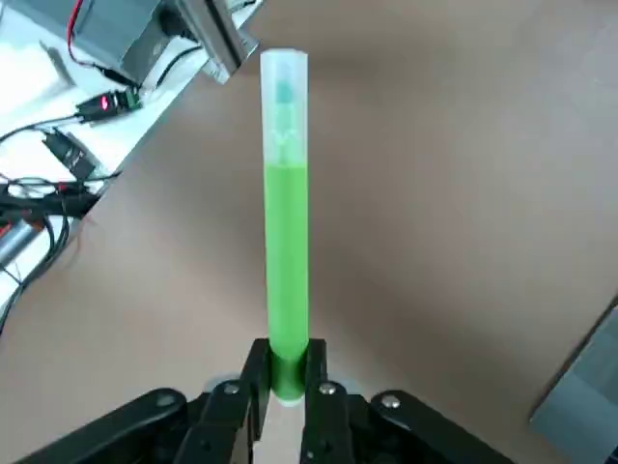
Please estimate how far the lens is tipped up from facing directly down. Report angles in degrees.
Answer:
7
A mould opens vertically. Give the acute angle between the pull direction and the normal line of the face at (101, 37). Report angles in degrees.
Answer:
1
